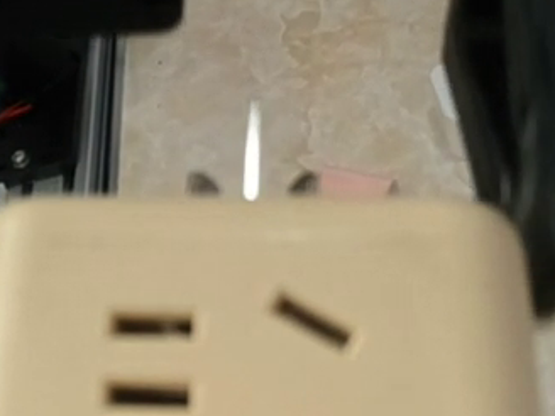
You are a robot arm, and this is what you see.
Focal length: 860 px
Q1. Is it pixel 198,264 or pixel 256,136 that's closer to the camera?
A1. pixel 198,264

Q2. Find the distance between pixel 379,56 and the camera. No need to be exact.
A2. 0.55 m

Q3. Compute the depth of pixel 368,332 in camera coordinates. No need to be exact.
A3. 0.07 m

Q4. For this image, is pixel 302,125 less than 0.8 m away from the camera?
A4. yes

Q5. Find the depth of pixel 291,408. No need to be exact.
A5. 0.07 m

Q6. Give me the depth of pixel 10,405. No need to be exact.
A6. 0.07 m

